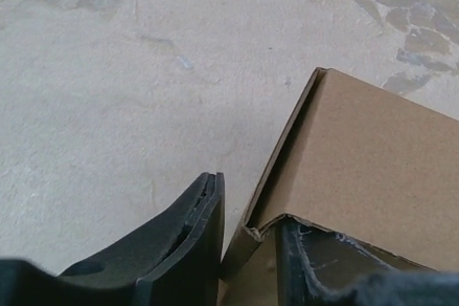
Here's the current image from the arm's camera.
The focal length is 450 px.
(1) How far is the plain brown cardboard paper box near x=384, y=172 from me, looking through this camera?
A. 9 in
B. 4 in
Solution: B
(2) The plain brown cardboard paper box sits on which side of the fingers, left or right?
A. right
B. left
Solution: A
